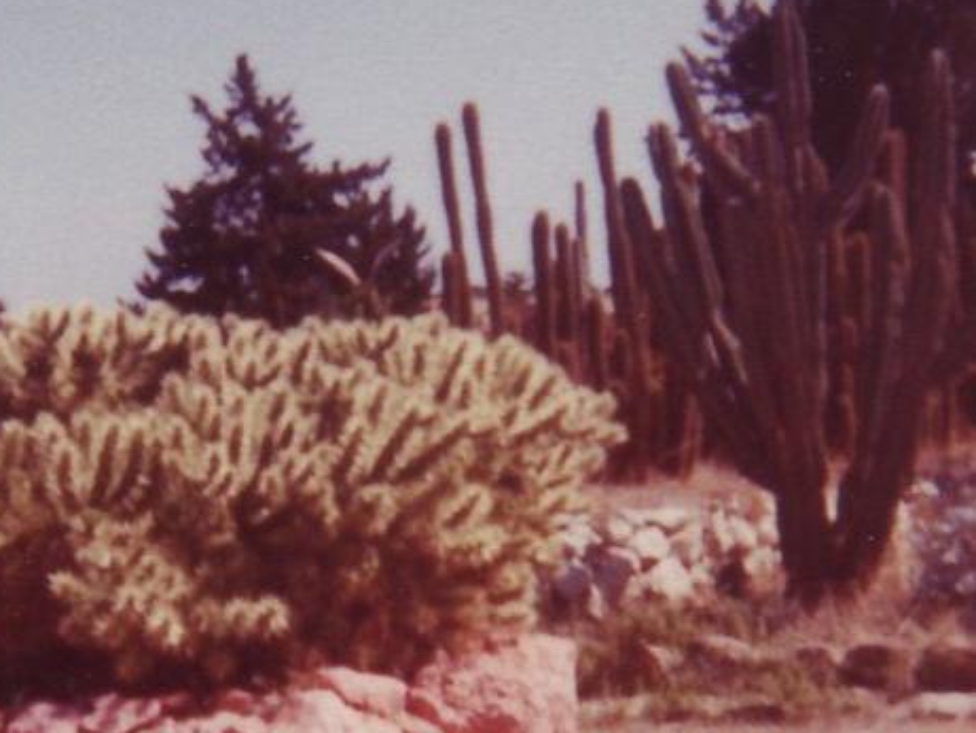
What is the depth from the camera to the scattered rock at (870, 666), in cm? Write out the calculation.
Edges: (838, 669), (912, 669)
True span across the line of sight ~ 34.1 cm
Span in pixels = 912 - 838 = 74 px
Focal length ~ 2020 px
Distance = focal length * true span / span in pixels = 2020 * 34.1 / 74 = 930.8 cm
